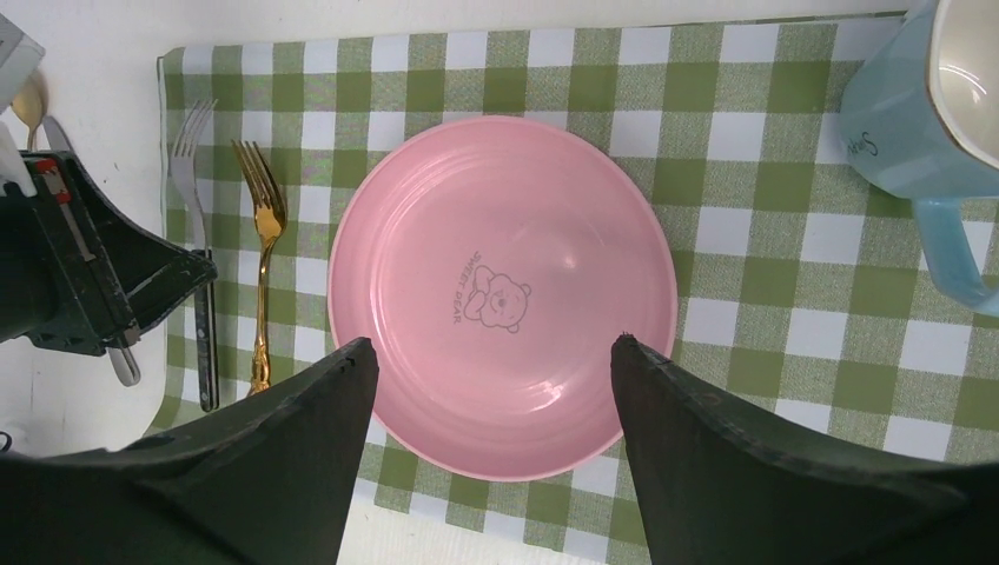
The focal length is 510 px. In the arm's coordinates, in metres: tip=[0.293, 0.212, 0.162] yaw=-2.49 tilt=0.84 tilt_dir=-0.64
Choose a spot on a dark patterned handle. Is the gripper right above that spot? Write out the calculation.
Dark patterned handle: pixel (206, 324)
Going straight down, the gripper lands at: (575, 298)
Gap right in the image ≈ -0.268 m
Gap up in the image ≈ -0.025 m
Image right, in the arm's axes = (cos(yaw), sin(yaw)) = (cos(-2.49), sin(-2.49)) = (-0.795, -0.606)
Image up, in the arm's axes = (-sin(yaw), cos(yaw)) = (0.606, -0.795)
Move = gap right × image right + gap up × image up = -0.268 × (-0.795, -0.606) + (-0.025) × (0.606, -0.795) = (0.198, 0.182) m
New position = tip + move = (0.293, 0.212) + (0.198, 0.182) = (0.491, 0.394) m
Distance to move = √(0.198² + 0.182²) = 0.269 m
Lined up (within 0.02 m)? 0.269 ≥ 0.02, so no
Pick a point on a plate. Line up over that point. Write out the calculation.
Plate: pixel (501, 264)
Going straight down, the gripper lands at: (575, 298)
Gap right in the image ≈ -0.044 m
Gap up in the image ≈ 0.020 m
Image right, in the arm's axes = (cos(yaw), sin(yaw)) = (cos(-2.49), sin(-2.49)) = (-0.795, -0.606)
Image up, in the arm's axes = (-sin(yaw), cos(yaw)) = (0.606, -0.795)
Move = gap right × image right + gap up × image up = -0.044 × (-0.795, -0.606) + 0.020 × (0.606, -0.795) = (0.047, 0.011) m
New position = tip + move = (0.293, 0.212) + (0.047, 0.011) = (0.340, 0.223) m
Distance to move = √(0.047² + 0.011²) = 0.048 m
Lined up already (within 0.02 m)? 0.048 ≥ 0.02, so no
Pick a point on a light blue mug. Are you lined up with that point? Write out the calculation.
Light blue mug: pixel (920, 97)
Going straight down, the gripper lands at: (575, 298)
Gap right in the image ≈ 0.117 m
Gap up in the image ≈ 0.072 m
Image right, in the arm's axes = (cos(yaw), sin(yaw)) = (cos(-2.49), sin(-2.49)) = (-0.795, -0.606)
Image up, in the arm's axes = (-sin(yaw), cos(yaw)) = (0.606, -0.795)
Move = gap right × image right + gap up × image up = 0.117 × (-0.795, -0.606) + 0.072 × (0.606, -0.795) = (-0.049, -0.128) m
New position = tip + move = (0.293, 0.212) + (-0.049, -0.128) = (0.244, 0.084) m
Distance to move = √((-0.049)² + (-0.128)²) = 0.137 m
Lined up (within 0.02 m)? 0.137 ≥ 0.02, so no
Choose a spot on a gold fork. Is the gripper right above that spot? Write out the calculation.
Gold fork: pixel (265, 191)
Going straight down, the gripper lands at: (575, 298)
Gap right in the image ≈ -0.210 m
Gap up in the image ≈ 0.068 m
Image right, in the arm's axes = (cos(yaw), sin(yaw)) = (cos(-2.49), sin(-2.49)) = (-0.795, -0.606)
Image up, in the arm's axes = (-sin(yaw), cos(yaw)) = (0.606, -0.795)
Move = gap right × image right + gap up × image up = -0.210 × (-0.795, -0.606) + 0.068 × (0.606, -0.795) = (0.208, 0.073) m
New position = tip + move = (0.293, 0.212) + (0.208, 0.073) = (0.501, 0.285) m
Distance to move = √(0.208² + 0.073²) = 0.220 m
Lined up (within 0.02 m)? 0.220 ≥ 0.02, so no
